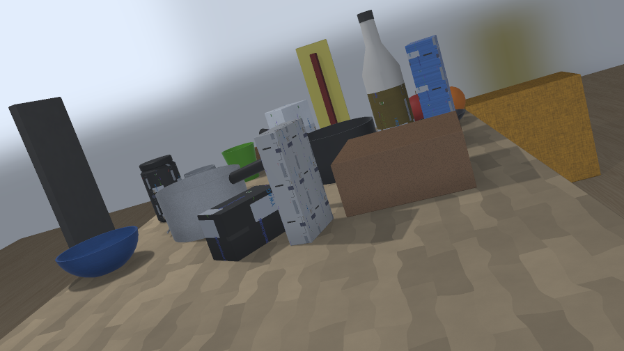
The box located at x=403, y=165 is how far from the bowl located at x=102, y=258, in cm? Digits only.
52.7
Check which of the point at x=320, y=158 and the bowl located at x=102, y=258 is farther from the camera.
point at x=320, y=158
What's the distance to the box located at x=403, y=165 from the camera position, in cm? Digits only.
77.5
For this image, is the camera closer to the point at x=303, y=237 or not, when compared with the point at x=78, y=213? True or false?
True
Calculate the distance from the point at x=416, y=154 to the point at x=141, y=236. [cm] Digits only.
66.3
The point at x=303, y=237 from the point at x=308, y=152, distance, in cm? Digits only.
13.1
